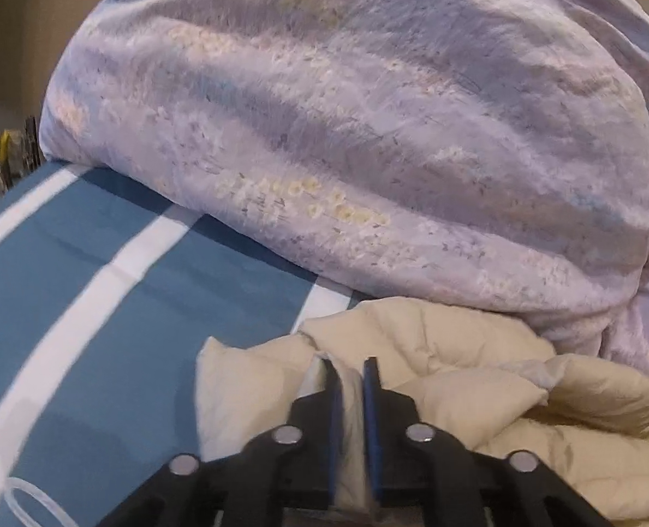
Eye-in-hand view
[request] Distance of point (479, 76) relative to the large lilac duvet located at (381, 123)? Measure in centimetres.
[reply] around 7.3 cm
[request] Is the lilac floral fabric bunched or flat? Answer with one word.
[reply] Bunched
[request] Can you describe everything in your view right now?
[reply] A puffy beige quilted item lies in front of me, with part of it between my black gripper fingers. Behind it is a big bundle of pale lilac fabric with a floral print. Both rest on a blue cloth with white stripes.
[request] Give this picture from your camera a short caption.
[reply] Gripper at a beige quilted item on bedding
